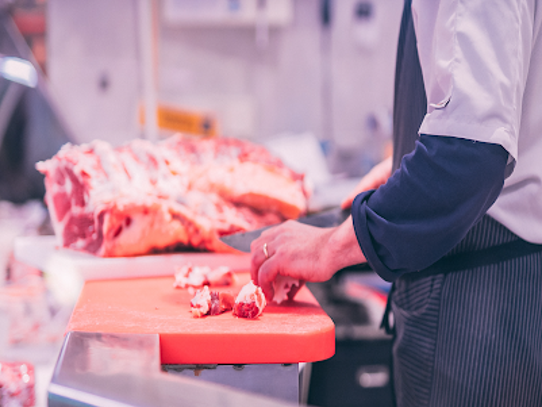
point-to-point distance the navy blue sleeve at pixel [427, 203]–the large cut of meat at pixel [166, 195] - 52 cm
more distant: the large cut of meat at pixel [166, 195] or the navy blue sleeve at pixel [427, 203] - the large cut of meat
